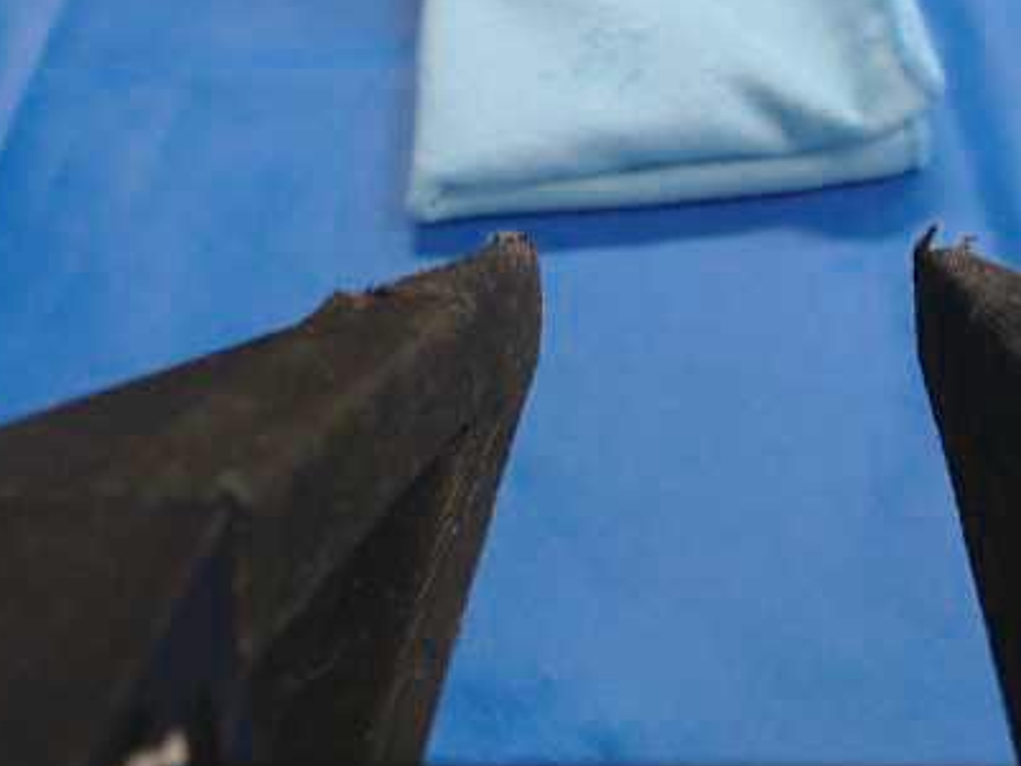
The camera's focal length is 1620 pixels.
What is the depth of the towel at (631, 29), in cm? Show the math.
Actual size ~ 14.3 cm
Edges: (422, 45), (917, 9)
Apparent size = sqrt((917 - 422)**2 + (45 - 9)**2) = 496 px
Distance from the camera = focal length * actual size / apparent size = 1620 * 14.3 / 496 = 46.7 cm
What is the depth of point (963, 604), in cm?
34.7
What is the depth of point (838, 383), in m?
0.393
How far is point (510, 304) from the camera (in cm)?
15.2
